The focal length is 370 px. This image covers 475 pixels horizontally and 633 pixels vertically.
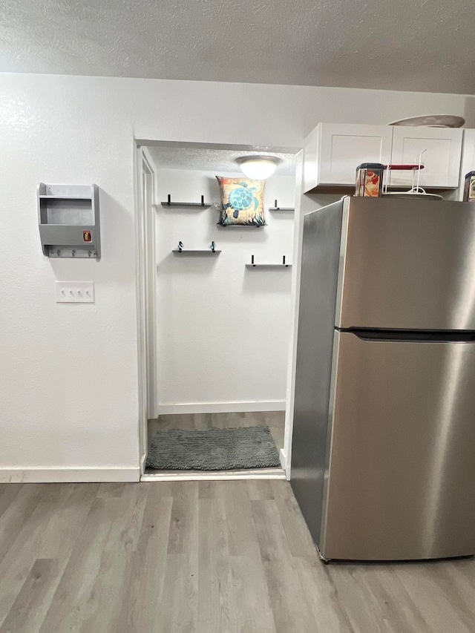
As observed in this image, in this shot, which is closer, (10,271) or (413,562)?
(413,562)

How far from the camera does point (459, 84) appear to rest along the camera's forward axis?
199cm

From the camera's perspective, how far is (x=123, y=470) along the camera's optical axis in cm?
230

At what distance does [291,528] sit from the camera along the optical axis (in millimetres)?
1972

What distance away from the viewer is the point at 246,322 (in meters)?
3.44

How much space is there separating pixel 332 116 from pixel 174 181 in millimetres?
1544

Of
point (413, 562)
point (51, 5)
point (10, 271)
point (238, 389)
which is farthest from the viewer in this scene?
point (238, 389)

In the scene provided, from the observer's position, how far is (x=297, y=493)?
215cm

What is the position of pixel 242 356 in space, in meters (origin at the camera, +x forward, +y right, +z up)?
(3.48, 0.05, -0.38)

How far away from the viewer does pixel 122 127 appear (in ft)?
6.64

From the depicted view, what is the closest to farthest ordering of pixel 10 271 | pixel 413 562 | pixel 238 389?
pixel 413 562 → pixel 10 271 → pixel 238 389

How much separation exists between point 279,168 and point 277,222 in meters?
0.46

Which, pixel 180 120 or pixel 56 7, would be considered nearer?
pixel 56 7

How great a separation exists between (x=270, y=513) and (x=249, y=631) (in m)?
0.70

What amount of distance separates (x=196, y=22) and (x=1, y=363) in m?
2.05

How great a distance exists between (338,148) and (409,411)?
1.30 meters

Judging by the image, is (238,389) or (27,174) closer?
(27,174)

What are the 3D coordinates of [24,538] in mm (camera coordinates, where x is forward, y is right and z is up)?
(1854, -1073, -1116)

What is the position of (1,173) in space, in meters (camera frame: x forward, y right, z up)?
(2.02, -1.30, 0.79)

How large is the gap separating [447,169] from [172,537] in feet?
7.65

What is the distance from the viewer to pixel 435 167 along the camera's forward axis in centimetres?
186

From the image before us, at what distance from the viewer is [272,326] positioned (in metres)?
3.48

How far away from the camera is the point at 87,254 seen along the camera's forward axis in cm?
211
